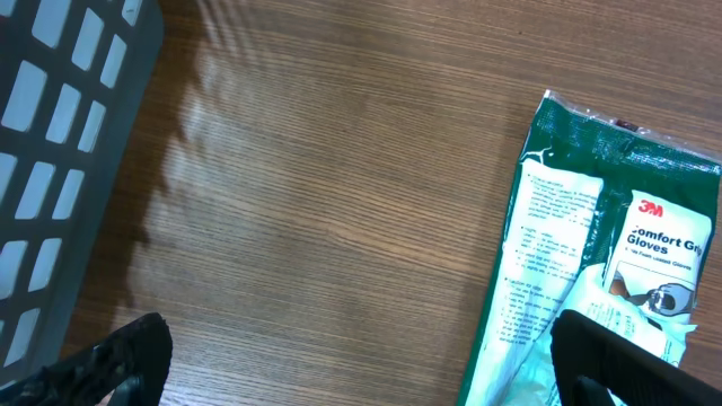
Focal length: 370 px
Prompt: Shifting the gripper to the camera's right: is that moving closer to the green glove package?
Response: yes

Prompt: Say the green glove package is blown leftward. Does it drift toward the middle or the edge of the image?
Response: the middle

